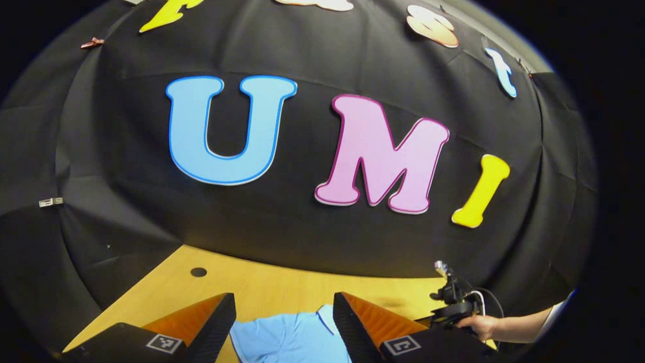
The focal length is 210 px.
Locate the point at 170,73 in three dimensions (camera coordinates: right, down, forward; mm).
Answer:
(-375, -349, 368)

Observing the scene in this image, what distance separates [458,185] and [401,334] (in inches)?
23.97

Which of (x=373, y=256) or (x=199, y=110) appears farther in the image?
(x=373, y=256)

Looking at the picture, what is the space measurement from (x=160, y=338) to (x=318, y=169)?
47.5 centimetres

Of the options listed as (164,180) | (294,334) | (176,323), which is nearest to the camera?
(176,323)

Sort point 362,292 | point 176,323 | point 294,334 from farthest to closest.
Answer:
1. point 362,292
2. point 294,334
3. point 176,323

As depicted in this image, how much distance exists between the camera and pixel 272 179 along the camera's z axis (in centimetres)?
49.7

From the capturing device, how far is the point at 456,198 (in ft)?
1.805

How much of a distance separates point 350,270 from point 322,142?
46.9 cm

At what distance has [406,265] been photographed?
25.18 inches

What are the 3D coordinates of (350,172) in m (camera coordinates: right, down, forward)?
(0.068, -0.025, 0.508)

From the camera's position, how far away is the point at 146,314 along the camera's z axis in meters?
0.252

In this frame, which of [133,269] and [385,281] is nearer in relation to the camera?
[133,269]

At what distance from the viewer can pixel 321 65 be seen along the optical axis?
430 millimetres

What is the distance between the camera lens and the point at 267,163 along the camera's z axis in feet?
1.559

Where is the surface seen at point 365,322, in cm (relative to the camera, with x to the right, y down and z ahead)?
(2.8, 8.6, 8.8)

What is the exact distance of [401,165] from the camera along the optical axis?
0.512m

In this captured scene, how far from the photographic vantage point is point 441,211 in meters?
0.561

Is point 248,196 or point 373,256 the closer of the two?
point 248,196

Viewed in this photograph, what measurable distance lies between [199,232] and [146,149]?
13.29 inches

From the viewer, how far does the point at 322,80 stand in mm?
440

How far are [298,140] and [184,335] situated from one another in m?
0.461

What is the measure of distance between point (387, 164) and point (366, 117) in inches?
5.63
